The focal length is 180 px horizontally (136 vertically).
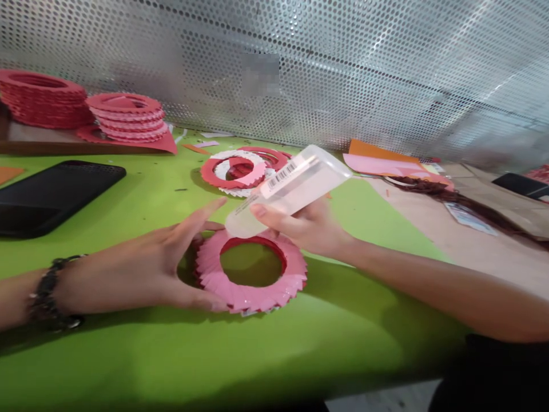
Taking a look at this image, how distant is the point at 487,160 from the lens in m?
1.229

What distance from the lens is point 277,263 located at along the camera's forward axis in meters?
0.201

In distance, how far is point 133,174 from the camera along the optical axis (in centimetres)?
27.7

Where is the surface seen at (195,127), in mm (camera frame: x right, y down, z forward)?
(-242, -315, 528)

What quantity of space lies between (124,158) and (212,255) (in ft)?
1.017

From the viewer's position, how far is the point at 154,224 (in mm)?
205

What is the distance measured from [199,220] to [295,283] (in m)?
0.114

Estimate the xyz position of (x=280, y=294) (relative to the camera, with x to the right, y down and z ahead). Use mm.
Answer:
(4, 98, 152)

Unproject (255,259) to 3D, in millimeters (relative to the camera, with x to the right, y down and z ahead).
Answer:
(-22, 78, 198)

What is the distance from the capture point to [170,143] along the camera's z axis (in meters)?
0.367

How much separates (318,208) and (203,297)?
0.421 ft

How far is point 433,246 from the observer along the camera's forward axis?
323mm

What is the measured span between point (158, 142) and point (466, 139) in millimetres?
1561

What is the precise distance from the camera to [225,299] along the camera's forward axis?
137 millimetres

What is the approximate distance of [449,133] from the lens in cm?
107.5

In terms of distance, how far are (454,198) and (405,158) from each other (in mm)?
270

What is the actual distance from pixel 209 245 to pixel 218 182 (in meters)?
0.158

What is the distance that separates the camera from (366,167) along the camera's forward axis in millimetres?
580
